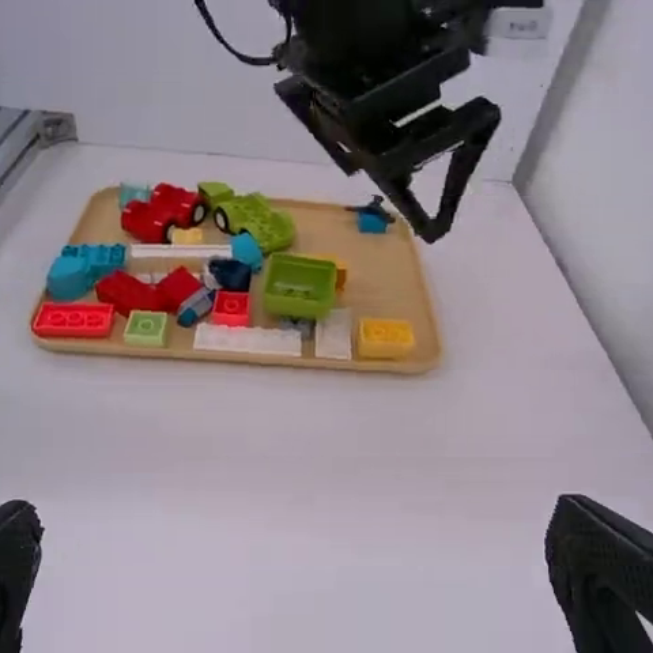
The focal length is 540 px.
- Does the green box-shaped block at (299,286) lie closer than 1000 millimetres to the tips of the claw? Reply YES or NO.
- YES
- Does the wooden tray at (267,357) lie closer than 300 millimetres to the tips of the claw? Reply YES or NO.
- NO
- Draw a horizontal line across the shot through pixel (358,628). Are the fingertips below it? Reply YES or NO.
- NO
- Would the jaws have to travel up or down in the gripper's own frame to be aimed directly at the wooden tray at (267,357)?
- down
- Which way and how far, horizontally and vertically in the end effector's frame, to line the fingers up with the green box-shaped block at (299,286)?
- 3 millimetres to the right, 115 millimetres down
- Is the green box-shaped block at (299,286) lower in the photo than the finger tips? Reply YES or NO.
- NO
